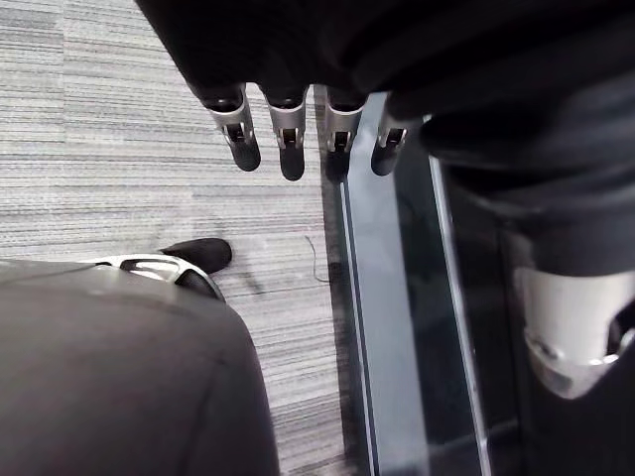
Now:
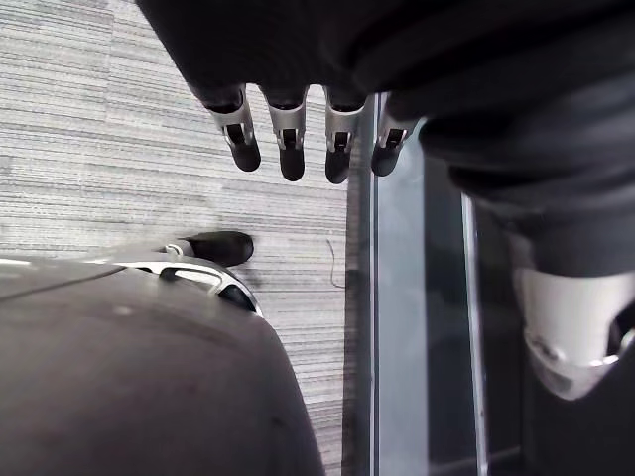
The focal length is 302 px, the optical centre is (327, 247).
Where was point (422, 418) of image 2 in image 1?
[415, 401]
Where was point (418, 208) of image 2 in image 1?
[390, 194]
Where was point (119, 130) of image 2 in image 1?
[81, 149]
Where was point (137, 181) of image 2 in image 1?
[105, 199]
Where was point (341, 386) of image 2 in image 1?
[336, 379]
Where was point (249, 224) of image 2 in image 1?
[225, 229]
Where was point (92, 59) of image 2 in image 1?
[46, 81]
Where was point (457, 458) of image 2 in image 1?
[455, 436]
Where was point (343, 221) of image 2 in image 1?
[320, 216]
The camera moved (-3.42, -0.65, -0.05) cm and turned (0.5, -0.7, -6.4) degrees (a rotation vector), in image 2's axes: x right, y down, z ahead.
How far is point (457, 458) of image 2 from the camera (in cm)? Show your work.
Same point in image 1: (455, 436)
Lens distortion: small
Corrected for the turn = (455, 436) rotated by (-0.5, 0.7, 6.4) degrees = (438, 454)
Disparity in x = 438 − 457 = -19 px
Pixels from centre = 438 − 327 = 111 px
Depth = (focal length × move right − pixels from centre × move ahead) / disparity = (302 × (-3.42) − 111 × (-0.05)) / (-19) = (-1032.84 − (-5.55)) / (-19) = -1027.29 / (-19) = 54.1 cm
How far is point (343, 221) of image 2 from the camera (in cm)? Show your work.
Same point in image 1: (320, 216)
Lens distortion: small
Corrected for the turn = (320, 216) rotated by (-0.5, 0.7, 6.4) degrees = (327, 218)
Disparity in x = 327 − 343 = -16 px
Pixels from centre = 327 − 327 = 0 px
Depth = (focal length × move right − pixels from centre × move ahead) / disparity = (302 × (-3.42) − 0 × (-0.05)) / (-16) = (-1032.84 − 0) / (-16) = -1032.84 / (-16) = 64.6 cm
